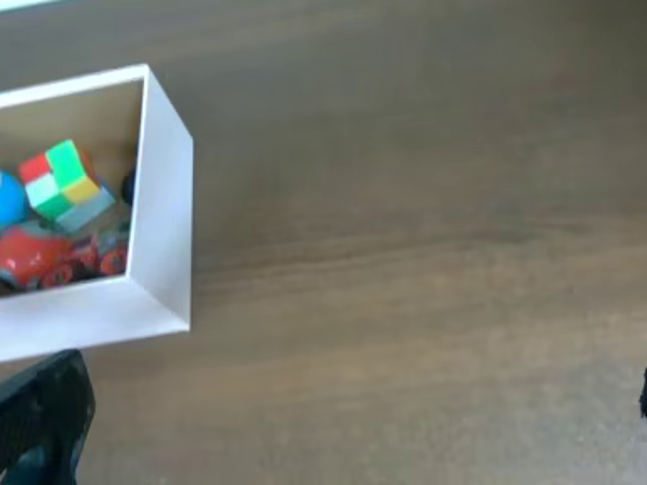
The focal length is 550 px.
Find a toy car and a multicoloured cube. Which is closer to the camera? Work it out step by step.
Toy car: at (44, 260), depth ≈ 41.3 cm
Multicoloured cube: at (69, 198), depth ≈ 45.5 cm
Comparison: 41.3 < 45.5
Closer: toy car
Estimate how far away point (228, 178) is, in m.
0.492
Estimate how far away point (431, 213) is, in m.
0.447
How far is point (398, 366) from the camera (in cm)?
38.5
